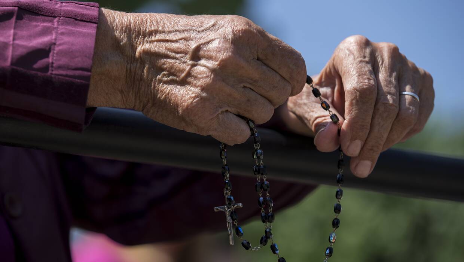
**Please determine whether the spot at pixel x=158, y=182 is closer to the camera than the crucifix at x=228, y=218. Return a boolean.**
false

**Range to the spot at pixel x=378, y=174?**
around 50.6cm

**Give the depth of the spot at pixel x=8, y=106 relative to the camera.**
around 41.6cm

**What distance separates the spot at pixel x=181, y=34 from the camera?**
around 44.3cm

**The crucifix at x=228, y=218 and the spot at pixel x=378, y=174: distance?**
around 11.6cm

